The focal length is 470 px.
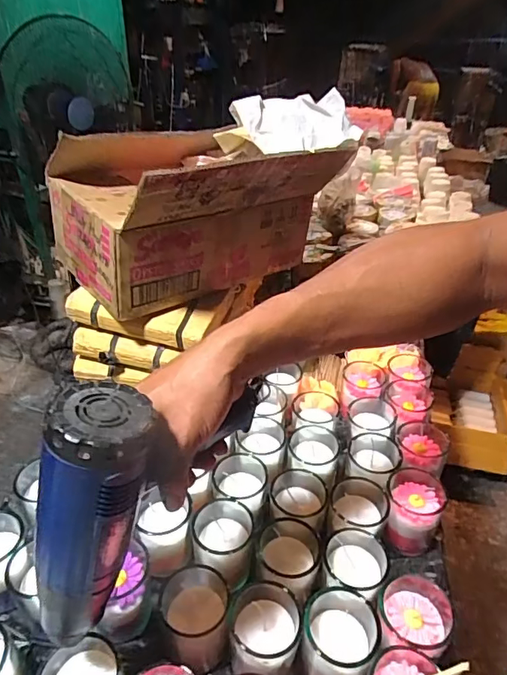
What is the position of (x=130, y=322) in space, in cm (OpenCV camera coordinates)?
(-16.9, -2.1, 64.0)

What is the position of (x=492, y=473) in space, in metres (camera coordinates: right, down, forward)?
(0.792, 0.453, 1.543)

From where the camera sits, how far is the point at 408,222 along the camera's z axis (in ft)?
3.688

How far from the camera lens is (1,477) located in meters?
1.517

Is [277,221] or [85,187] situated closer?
[85,187]

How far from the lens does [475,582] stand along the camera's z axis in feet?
4.216

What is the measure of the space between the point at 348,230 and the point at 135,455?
921 millimetres

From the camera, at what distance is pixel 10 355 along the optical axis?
6.362 feet

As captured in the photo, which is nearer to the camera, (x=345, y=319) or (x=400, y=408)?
(x=345, y=319)

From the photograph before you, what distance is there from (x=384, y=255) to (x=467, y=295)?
75mm

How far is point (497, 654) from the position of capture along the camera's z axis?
113.7 centimetres

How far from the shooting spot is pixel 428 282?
37.1 cm

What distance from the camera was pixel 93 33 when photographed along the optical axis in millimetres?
1478

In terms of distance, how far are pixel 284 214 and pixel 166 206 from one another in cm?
22.6

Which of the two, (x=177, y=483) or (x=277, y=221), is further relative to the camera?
(x=277, y=221)

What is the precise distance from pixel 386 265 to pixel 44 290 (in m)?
2.117

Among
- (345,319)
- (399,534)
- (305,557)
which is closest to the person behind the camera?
(345,319)

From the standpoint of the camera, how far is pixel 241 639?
463 millimetres

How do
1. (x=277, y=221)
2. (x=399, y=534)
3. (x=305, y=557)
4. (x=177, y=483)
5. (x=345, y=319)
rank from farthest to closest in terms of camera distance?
(x=277, y=221) → (x=399, y=534) → (x=305, y=557) → (x=345, y=319) → (x=177, y=483)

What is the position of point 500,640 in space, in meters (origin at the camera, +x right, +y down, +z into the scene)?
(0.617, 0.757, 1.161)

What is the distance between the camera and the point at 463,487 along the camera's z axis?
1545 mm

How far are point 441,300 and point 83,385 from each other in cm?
28.1

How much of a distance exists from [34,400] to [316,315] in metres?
1.710
